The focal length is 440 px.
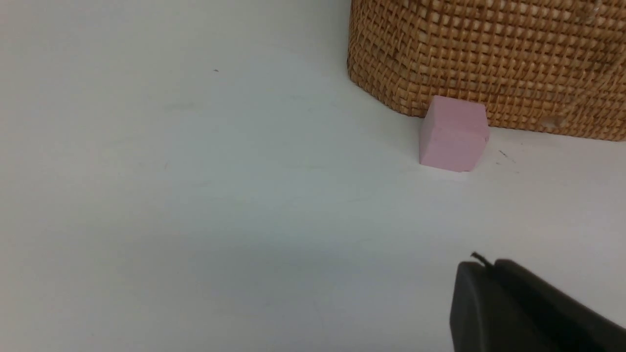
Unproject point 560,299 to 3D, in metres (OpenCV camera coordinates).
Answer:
(0.051, 0.025, 0.093)

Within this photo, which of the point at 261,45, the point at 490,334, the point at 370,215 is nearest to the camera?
the point at 490,334

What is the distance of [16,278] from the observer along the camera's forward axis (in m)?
0.220

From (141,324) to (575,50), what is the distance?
30.3 centimetres

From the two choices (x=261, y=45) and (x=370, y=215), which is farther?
(x=261, y=45)

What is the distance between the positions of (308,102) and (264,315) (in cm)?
17.6

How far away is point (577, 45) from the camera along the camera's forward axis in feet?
0.931

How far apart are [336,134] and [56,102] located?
196 mm

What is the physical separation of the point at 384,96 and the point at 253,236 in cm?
15.9

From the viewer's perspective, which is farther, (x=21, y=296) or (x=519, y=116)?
(x=519, y=116)

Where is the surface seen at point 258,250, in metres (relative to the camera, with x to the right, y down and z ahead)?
(-0.032, 0.039, 0.248)

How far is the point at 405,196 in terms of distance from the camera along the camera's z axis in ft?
0.949

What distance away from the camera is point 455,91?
31.5cm

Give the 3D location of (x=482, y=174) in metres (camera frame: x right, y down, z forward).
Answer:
(0.117, -0.005, 0.313)

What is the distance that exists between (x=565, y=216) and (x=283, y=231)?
0.622 ft

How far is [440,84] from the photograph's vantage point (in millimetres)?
311

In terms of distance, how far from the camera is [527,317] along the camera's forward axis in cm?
8.7

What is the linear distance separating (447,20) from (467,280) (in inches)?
8.54

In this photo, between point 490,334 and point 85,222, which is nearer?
point 490,334

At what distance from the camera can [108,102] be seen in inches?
12.33

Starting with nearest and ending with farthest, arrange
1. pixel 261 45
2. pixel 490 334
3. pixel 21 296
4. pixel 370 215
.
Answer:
1. pixel 490 334
2. pixel 21 296
3. pixel 370 215
4. pixel 261 45

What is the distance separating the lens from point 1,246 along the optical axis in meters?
0.230

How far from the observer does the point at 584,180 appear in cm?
32.3
